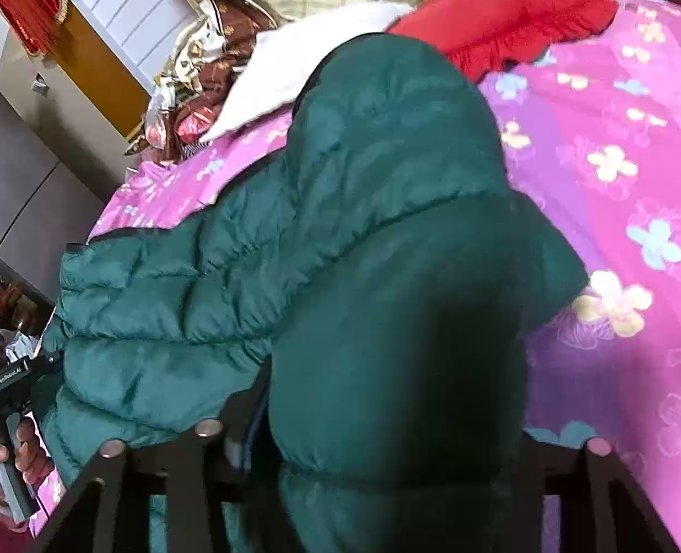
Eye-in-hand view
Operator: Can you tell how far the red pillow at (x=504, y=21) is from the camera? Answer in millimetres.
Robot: 281 millimetres.
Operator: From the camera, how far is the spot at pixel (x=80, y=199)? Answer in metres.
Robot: 1.220 metres.
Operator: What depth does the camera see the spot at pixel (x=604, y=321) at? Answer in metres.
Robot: 0.126 metres.
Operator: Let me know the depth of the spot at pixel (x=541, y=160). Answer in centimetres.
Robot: 20.2 centimetres.
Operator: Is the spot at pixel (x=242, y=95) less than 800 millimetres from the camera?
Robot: Yes.
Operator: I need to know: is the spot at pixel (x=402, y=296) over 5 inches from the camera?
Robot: No.
